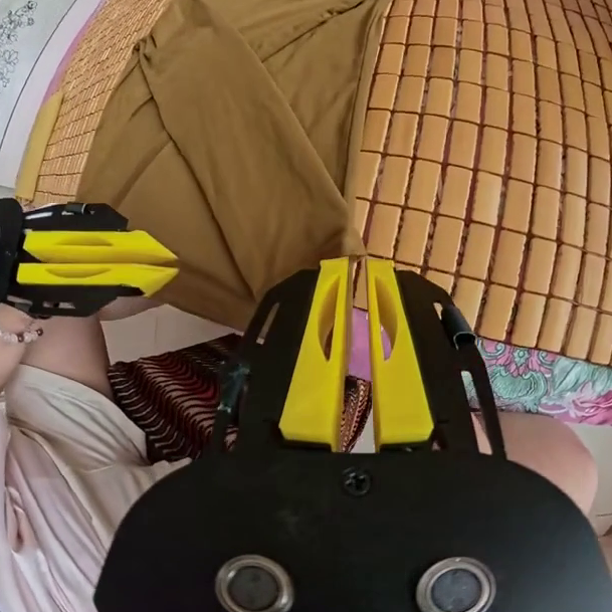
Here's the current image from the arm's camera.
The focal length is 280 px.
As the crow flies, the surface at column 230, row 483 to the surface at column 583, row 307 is 9.5 in.
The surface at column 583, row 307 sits 5.7 in from the camera.
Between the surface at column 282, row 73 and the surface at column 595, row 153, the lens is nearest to the surface at column 595, row 153.
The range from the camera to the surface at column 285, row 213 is 8.9 in.
